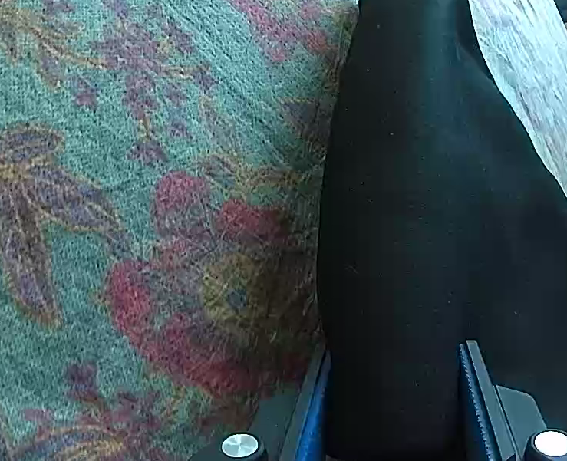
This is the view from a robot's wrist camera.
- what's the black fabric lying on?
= The black fabric is lying on a fabric surface with a floral pattern.
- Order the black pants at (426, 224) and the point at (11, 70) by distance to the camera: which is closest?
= point at (11, 70)
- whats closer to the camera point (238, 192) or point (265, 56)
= point (238, 192)
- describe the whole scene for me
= A piece of plain black fabric lies across a patterned, greenish fabric surface with reddish flowers. The gripper's two fingers come in from the bottom edge, around the lower part of the black fabric. A lighter, greyish surface shows at the upper right.
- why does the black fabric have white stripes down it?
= It doesn't have white stripes; the black fabric is plain.
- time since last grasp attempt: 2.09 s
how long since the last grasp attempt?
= 2.09 s
